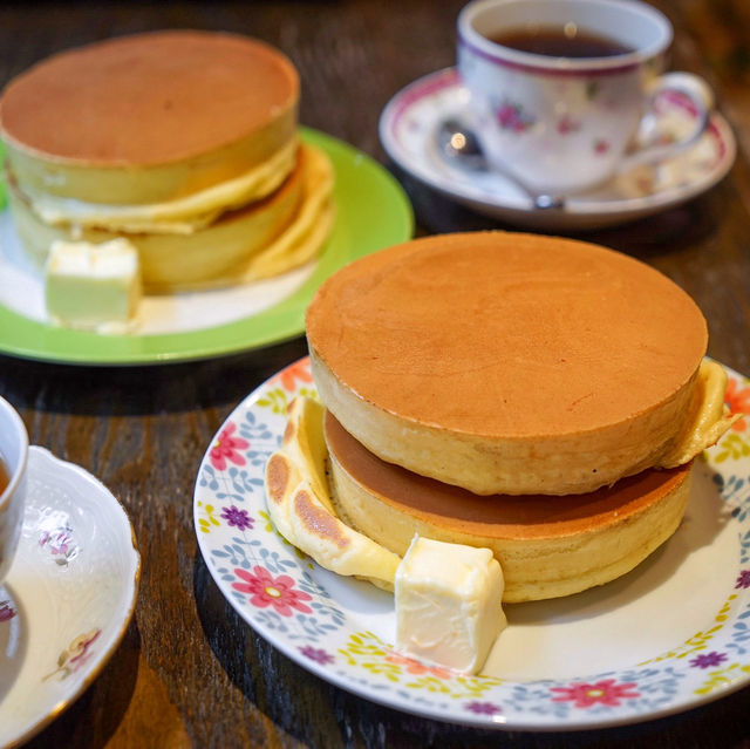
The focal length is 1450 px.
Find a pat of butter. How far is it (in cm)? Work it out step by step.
Position in the image: (449, 604)
Edge pixels: (440, 542), (458, 669)
Apparent size = √((458 - 440)² + (669 - 542)²) = 128 px
Physical size ≈ 3.8 cm
Distance from the camera = focal length × physical size / apparent size = 1450 × 3.8 / 128 = 43.0 cm
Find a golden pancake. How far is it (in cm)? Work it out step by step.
Position in the image: (506, 359)
Edge pixels: (309, 341), (696, 376)
Apparent size = √((696 - 309)² + (376 - 341)²) = 389 px
Physical size ≈ 12.1 cm
Distance from the camera = focal length × physical size / apparent size = 1450 × 12.1 / 389 = 45.1 cm
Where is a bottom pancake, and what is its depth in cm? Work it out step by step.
Position in the image: (511, 522)
Edge pixels: (332, 494), (666, 539)
Apparent size = √((666 - 332)² + (539 - 494)²) = 337 px
Physical size ≈ 10.3 cm
Distance from the camera = focal length × physical size / apparent size = 1450 × 10.3 / 337 = 44.3 cm
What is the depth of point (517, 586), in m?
0.442
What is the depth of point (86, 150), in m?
0.613
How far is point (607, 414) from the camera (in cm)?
43.0
